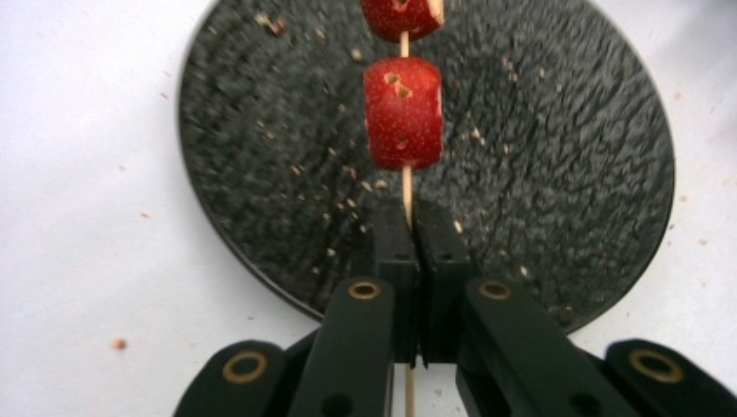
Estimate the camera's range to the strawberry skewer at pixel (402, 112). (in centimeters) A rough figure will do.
9 cm.
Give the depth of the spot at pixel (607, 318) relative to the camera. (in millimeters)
154 mm.
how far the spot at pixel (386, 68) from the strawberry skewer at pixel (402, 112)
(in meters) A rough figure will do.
0.01 m.
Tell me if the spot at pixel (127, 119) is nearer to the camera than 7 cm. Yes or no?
No.
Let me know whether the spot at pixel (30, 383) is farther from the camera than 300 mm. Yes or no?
No.
